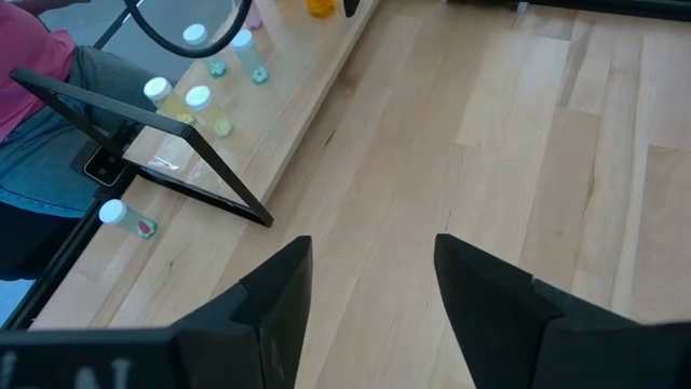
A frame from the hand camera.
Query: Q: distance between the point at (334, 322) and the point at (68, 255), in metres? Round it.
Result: Somewhere around 0.34 metres.
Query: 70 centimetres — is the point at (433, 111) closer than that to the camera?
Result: Yes
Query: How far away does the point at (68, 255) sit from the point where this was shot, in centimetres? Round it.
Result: The depth is 42 centimetres.
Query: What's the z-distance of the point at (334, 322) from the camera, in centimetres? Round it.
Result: Roughly 34 centimetres.
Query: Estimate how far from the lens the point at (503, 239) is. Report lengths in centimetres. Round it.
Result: That's 35 centimetres.
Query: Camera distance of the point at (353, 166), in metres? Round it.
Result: Roughly 0.42 metres from the viewpoint.
